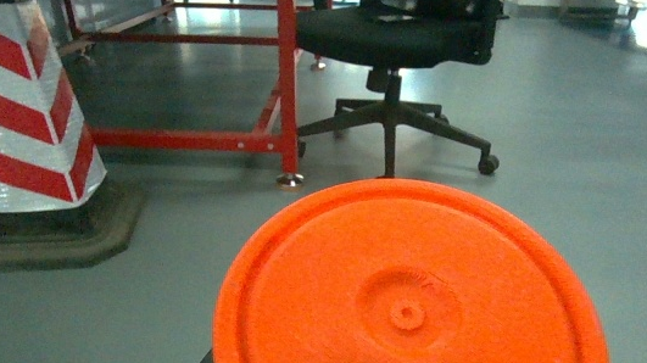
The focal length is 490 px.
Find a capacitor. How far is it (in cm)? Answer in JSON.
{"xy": [412, 340], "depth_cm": 6.4}
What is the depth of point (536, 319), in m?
0.063
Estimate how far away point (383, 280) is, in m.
0.065
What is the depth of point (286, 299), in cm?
6.5
